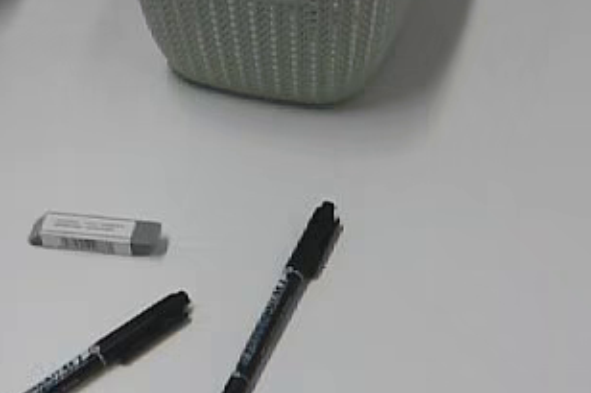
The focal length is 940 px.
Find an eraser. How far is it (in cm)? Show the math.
Pixel: (62, 229)
Edge pixels: (36, 228), (160, 241)
Size in the image = √((160 - 36)² + (241 - 228)²) = 125 px
Real size ≈ 6.0 cm
Depth = focal length · real size / size in the image = 940 · 6.0 / 125 = 45.1 cm
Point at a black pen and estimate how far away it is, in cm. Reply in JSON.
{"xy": [156, 323], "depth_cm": 41.7}
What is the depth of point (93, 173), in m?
0.49
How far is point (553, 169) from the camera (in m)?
0.48
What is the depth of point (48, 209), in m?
0.47
